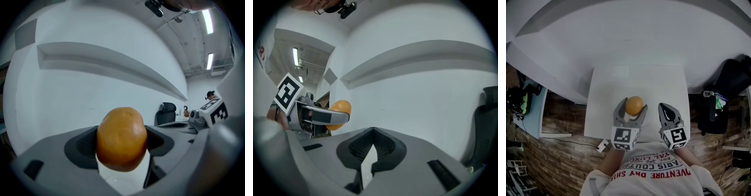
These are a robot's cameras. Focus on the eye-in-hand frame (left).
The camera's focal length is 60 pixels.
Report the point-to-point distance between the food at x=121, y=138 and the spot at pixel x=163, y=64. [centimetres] 105.6 cm
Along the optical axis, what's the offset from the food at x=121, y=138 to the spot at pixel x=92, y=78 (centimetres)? 35.5 cm
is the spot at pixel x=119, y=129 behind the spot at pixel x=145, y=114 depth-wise no
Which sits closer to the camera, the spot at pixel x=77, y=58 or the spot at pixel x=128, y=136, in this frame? the spot at pixel x=128, y=136
